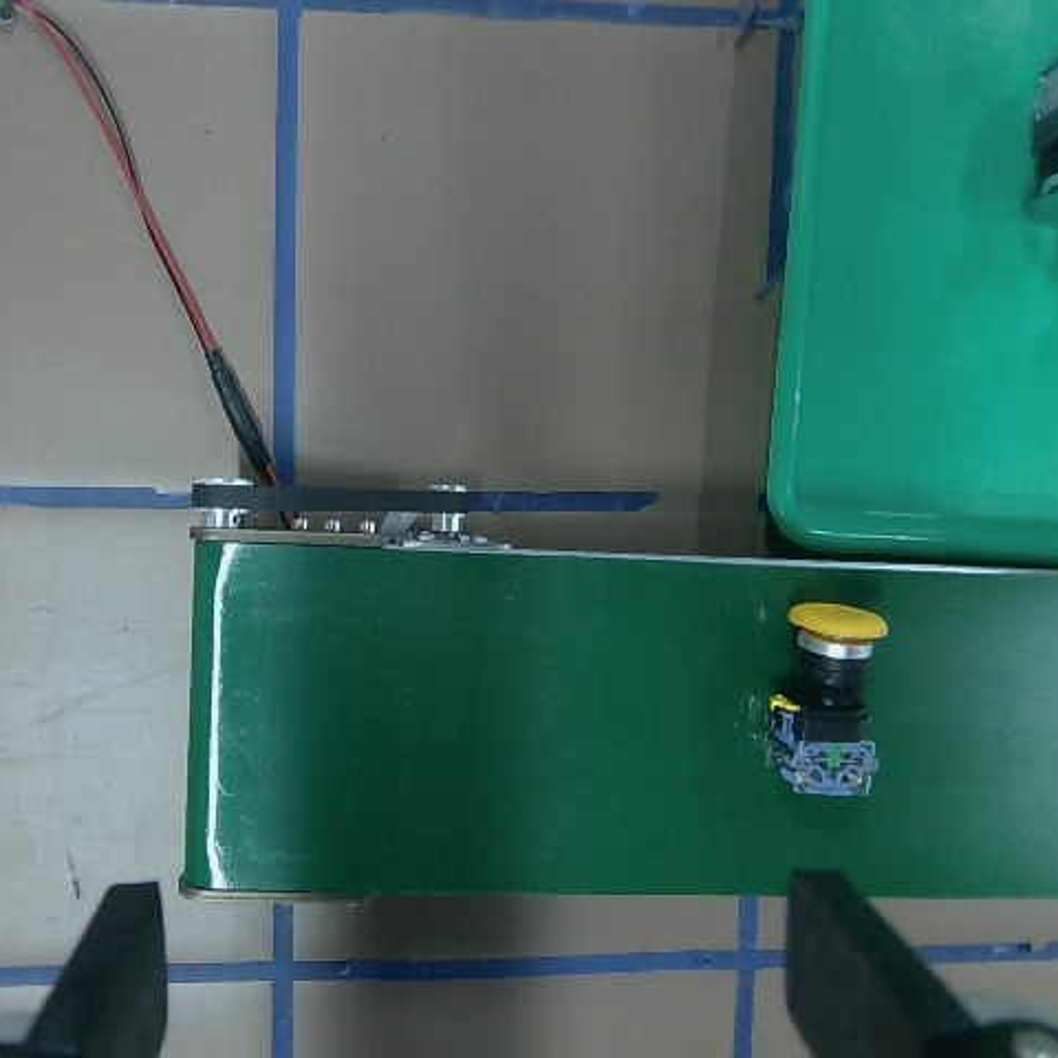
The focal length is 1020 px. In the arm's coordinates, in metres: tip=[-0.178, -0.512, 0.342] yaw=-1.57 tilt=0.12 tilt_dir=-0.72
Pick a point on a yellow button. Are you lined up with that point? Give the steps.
Yellow button: pixel (825, 618)
Where the gripper would land: (372, 654)
Error right in the image ≈ 0.194 m
Error up in the image ≈ 0.011 m
Image right, in the arm's axes = (cos(yaw), sin(yaw)) = (cos(-1.57), sin(-1.57)) = (0.001, -1.000)
Image up, in the arm's axes = (-sin(yaw), cos(yaw)) = (1.000, 0.001)
Move = error right · image right + error up · image up = 0.194 · (0.001, -1.000) + 0.011 · (1.000, 0.001) = (0.011, -0.194) m
Goal = tip + move = (-0.178, -0.512) + (0.011, -0.194) = (-0.167, -0.706) m
Distance to move = √(0.011² + (-0.194)²) = 0.194 m
Lined up (within 0.02 m)? 0.194 ≥ 0.02, so no
